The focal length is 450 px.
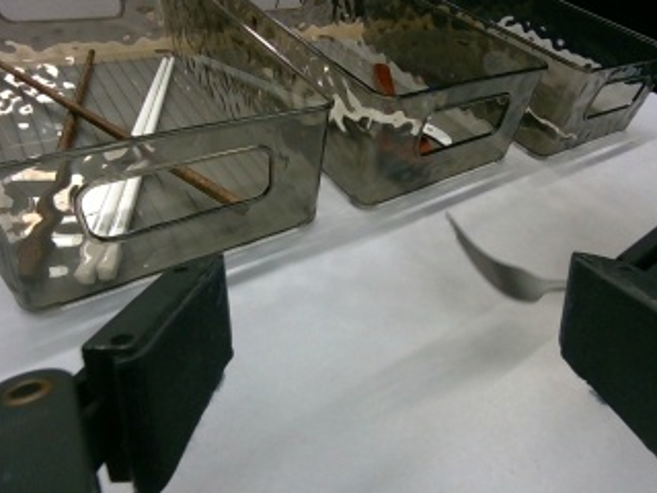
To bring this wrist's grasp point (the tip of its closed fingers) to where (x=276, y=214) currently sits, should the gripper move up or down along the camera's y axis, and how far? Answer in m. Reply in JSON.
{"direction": "up", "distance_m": 0.025}

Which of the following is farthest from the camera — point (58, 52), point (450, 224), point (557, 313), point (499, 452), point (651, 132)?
point (651, 132)

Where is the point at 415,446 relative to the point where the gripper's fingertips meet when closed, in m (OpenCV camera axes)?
(0.017, 0.073, 0.065)

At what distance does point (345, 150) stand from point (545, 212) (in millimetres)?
150

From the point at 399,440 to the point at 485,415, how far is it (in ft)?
0.137

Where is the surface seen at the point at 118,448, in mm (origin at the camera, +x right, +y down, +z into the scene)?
(-32, 31, 71)

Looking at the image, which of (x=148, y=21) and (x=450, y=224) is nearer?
(x=450, y=224)

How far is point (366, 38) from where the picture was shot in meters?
0.475

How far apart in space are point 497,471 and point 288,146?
16.9 cm

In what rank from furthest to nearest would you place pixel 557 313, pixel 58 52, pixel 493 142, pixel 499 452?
pixel 58 52 > pixel 493 142 > pixel 557 313 > pixel 499 452

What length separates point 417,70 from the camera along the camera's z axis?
42.0 centimetres

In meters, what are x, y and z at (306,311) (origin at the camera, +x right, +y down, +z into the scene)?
(-0.010, 0.032, 0.220)

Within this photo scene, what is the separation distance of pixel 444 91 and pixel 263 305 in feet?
0.501

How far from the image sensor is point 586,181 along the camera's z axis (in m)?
0.340

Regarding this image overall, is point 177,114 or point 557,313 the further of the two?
point 177,114

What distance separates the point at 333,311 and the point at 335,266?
0.031m

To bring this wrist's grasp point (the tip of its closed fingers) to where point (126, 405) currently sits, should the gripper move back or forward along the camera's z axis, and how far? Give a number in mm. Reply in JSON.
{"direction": "back", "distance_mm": 46}

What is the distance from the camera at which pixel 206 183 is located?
254 millimetres

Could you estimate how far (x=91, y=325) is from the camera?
0.664 ft

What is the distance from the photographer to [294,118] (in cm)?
20.7

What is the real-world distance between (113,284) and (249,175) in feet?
0.362

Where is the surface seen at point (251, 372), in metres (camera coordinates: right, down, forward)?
(-0.033, 0.054, 0.194)

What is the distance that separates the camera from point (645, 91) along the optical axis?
15.10 inches

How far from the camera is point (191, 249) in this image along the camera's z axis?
0.227 metres

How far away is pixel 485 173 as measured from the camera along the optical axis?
0.329 m

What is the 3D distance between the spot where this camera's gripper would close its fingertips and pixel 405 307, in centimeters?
12.1

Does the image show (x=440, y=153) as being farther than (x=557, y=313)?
Yes
